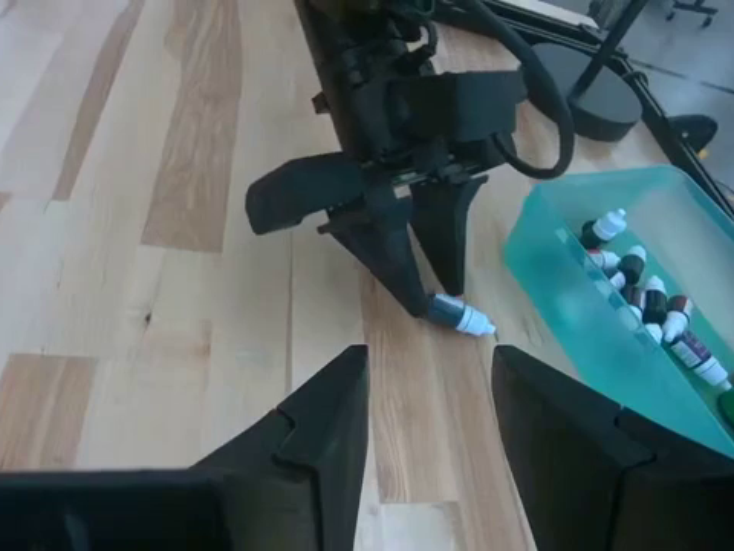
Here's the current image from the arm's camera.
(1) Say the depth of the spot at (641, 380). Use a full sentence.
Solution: Looking through the camera, the spot at (641, 380) is about 11.3 in away.
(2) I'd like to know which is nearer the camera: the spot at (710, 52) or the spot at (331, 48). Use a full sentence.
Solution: In this photo, of the spot at (710, 52) and the spot at (331, 48), the one closer to the camera is the spot at (331, 48).
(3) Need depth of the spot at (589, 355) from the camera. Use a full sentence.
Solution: From the lens, the spot at (589, 355) is about 12.7 in away.
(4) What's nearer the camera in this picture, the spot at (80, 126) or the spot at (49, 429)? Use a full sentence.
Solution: In this photo, of the spot at (80, 126) and the spot at (49, 429), the one closer to the camera is the spot at (49, 429).
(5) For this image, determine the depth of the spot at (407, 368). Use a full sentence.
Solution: The distance from the camera to the spot at (407, 368) is 11.7 in.
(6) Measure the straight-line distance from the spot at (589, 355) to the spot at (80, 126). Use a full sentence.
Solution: Taking depth into account, the spot at (589, 355) and the spot at (80, 126) are 14.7 in apart.
